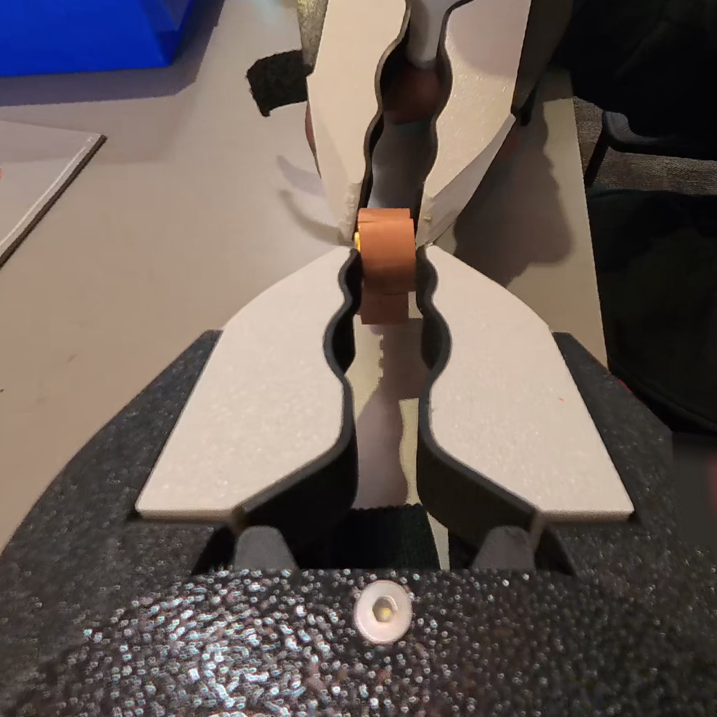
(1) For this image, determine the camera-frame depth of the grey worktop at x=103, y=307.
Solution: Roughly 22.2 cm
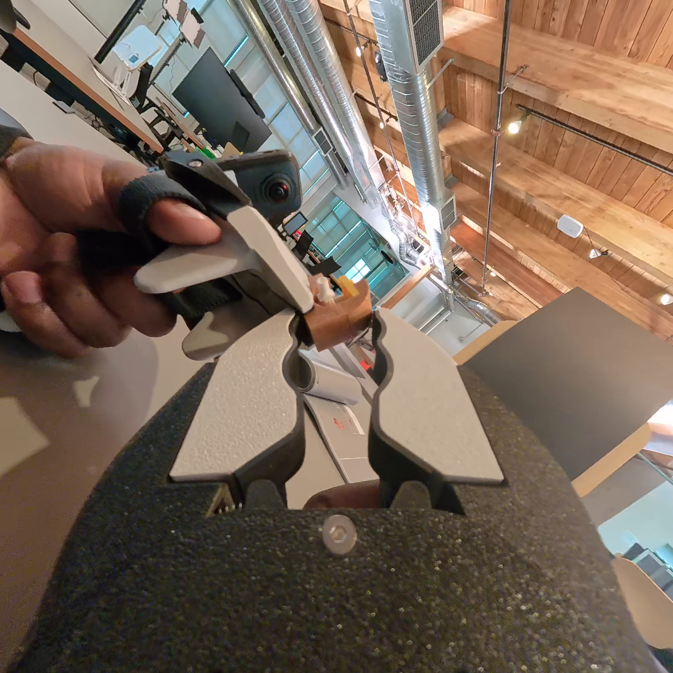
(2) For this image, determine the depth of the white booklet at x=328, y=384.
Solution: Roughly 39.3 cm
